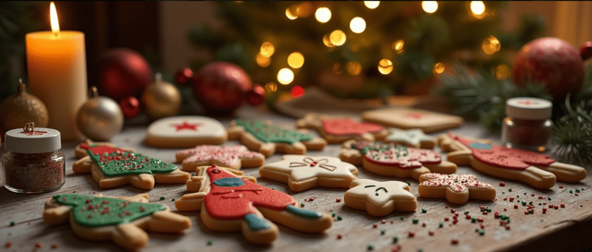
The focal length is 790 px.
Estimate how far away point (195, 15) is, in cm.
99.5
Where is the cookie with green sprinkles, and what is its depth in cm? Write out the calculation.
Location: (125, 167)
Edge pixels: (78, 160), (188, 179)
Apparent size = sqrt((188 - 78)^2 + (179 - 160)^2) = 112 px
Real size: about 8.7 cm
Distance = focal length * real size / apparent size = 790 * 8.7 / 112 = 61.4 cm
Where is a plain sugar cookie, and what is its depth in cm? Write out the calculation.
Location: (185, 132)
Edge pixels: (146, 133), (225, 130)
Apparent size = sqrt((225 - 146)^2 + (133 - 130)^2) = 79 px
Real size: about 7.3 cm
Distance = focal length * real size / apparent size = 790 * 7.3 / 79 = 73.0 cm
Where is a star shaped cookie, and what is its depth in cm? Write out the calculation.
Location: (310, 172)
Edge pixels: (259, 170), (356, 173)
Apparent size = sqrt((356 - 259)^2 + (173 - 170)^2) = 97 px
Real size: about 7.6 cm
Distance = focal length * real size / apparent size = 790 * 7.6 / 97 = 61.9 cm
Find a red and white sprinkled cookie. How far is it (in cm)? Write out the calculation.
Location: (509, 161)
Edge pixels: (439, 144), (584, 178)
Apparent size = sqrt((584 - 439)^2 + (178 - 144)^2) = 149 px
Real size: about 12.1 cm
Distance = focal length * real size / apparent size = 790 * 12.1 / 149 = 64.2 cm
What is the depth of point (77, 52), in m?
0.71
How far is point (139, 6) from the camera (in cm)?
95.5
